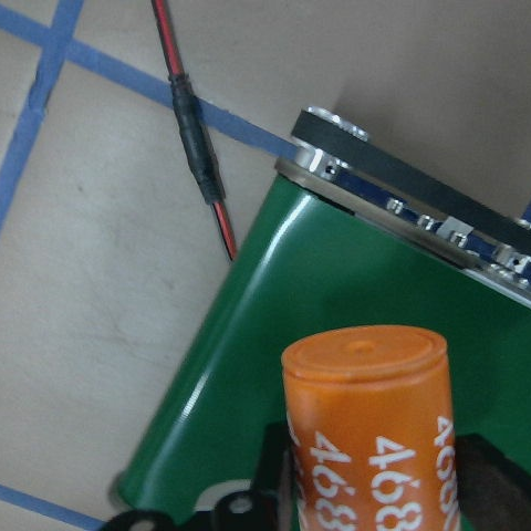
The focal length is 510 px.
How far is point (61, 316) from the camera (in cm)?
26.1
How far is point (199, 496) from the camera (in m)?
0.21
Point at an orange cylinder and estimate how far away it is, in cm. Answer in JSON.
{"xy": [367, 387], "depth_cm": 12.0}
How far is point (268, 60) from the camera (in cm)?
23.6
